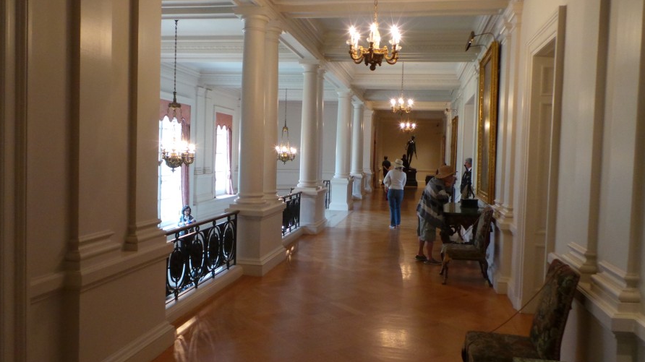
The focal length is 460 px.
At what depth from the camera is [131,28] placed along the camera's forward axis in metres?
3.44

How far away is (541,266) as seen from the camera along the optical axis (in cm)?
501

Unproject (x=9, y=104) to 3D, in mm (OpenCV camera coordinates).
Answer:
(-1673, -410, 2447)

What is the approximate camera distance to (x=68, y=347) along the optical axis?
2924 mm

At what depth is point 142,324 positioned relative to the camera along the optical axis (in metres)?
3.65

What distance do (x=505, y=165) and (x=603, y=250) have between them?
3266mm

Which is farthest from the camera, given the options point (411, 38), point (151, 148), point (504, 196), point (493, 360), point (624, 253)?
point (411, 38)

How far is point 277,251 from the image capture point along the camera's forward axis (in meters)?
7.15

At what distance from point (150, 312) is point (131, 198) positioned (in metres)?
0.99

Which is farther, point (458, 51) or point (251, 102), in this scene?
point (458, 51)

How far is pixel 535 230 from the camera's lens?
4926 millimetres

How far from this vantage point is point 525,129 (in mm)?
4930

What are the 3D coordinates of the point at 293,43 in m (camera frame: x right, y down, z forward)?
(-0.51, -2.46, 8.12)

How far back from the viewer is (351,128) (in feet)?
58.0

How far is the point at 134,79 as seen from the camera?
11.4ft

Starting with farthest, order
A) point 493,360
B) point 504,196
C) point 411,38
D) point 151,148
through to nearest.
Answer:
point 411,38
point 504,196
point 151,148
point 493,360

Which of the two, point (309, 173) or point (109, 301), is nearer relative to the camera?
point (109, 301)

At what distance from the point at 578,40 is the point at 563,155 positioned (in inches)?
34.9

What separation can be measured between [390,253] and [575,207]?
5090 mm

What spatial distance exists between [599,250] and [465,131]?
9082mm

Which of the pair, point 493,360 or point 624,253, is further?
point 493,360

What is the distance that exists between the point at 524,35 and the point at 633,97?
11.0 ft

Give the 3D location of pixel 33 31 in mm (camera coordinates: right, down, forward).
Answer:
(-1622, -841, 2565)
